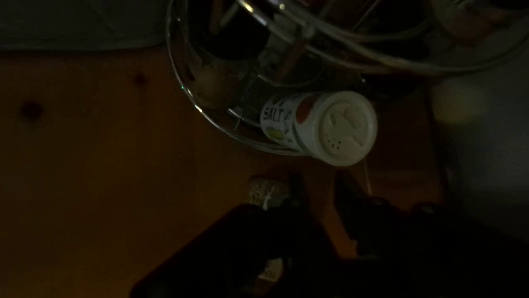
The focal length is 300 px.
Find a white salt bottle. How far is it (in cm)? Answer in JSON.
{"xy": [285, 120], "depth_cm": 18.7}
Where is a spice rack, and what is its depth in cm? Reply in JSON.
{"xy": [231, 134], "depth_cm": 22.5}
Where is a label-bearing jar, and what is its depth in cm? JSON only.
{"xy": [268, 192], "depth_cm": 21.3}
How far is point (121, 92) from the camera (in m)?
0.237
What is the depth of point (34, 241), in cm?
20.1
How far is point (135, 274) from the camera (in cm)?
21.2
